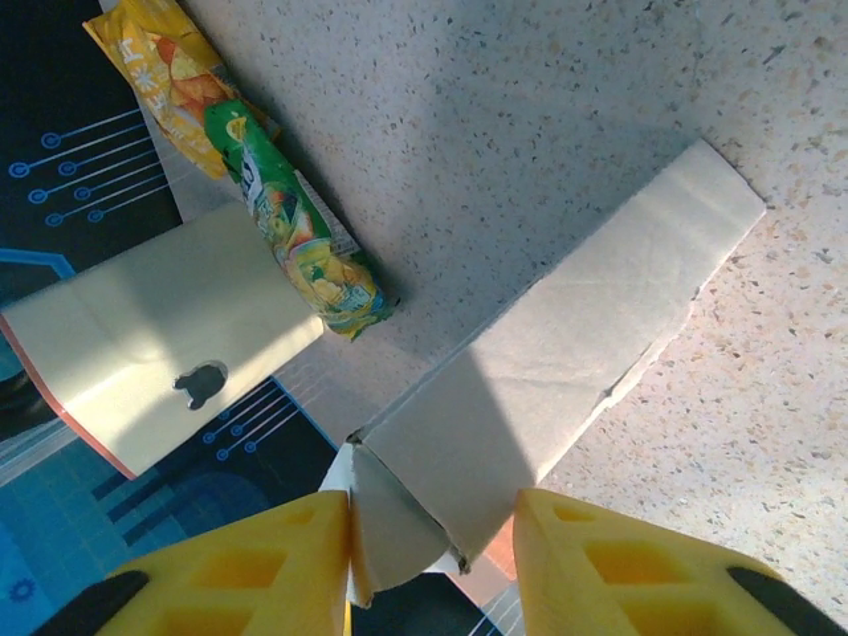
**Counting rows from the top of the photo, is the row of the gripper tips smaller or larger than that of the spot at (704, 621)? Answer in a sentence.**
The row number is smaller for the gripper tips.

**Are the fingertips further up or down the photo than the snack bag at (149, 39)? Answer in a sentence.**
In the photo, the fingertips appear further down.

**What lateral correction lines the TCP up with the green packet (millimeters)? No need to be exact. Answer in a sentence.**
The lateral move that lines the hand up with the green packet is 68 millimeters to the left.

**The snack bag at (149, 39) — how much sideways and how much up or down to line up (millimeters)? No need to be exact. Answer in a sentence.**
For a straight-on approach to the snack bag at (149, 39), shift the end effector 174 millimeters to the left and 90 millimeters up.

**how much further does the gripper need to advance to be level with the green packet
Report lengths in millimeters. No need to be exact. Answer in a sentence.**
For the fingertips to be even with the green packet, the arm must advance 228 millimeters.

